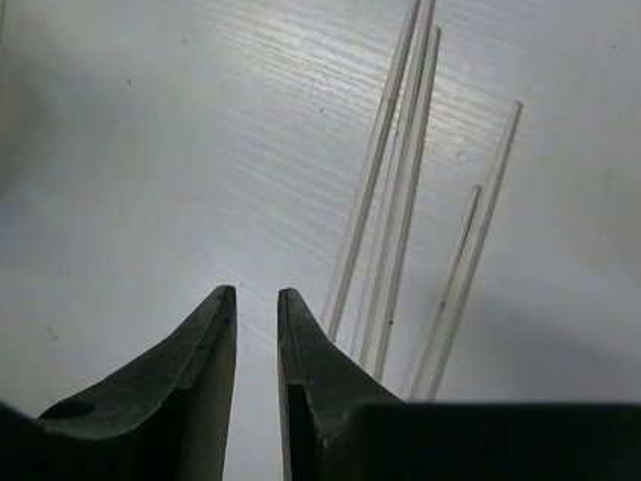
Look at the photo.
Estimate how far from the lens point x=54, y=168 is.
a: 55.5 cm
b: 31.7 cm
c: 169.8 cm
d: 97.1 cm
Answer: b
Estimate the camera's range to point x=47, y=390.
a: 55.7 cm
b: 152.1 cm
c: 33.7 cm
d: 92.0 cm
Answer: c
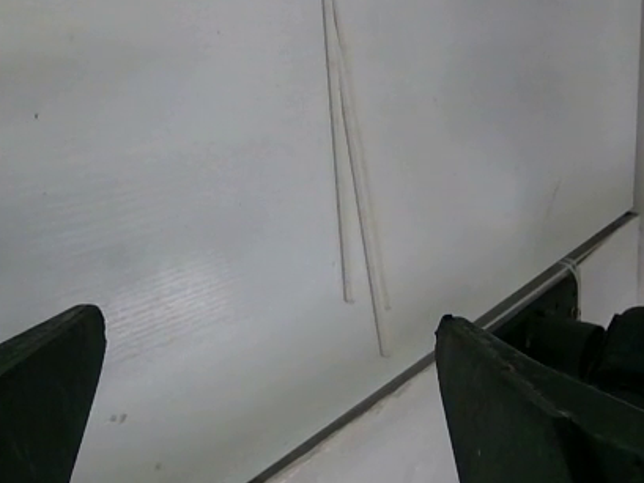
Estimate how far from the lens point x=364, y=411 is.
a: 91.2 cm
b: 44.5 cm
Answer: b
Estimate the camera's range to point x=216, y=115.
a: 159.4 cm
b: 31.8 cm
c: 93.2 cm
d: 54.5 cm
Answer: b
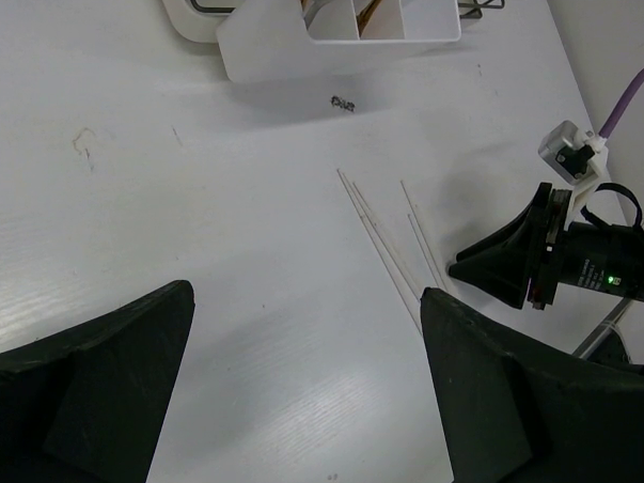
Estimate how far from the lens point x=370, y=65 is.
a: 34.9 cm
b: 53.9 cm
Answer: a
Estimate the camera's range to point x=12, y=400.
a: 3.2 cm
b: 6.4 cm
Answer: b
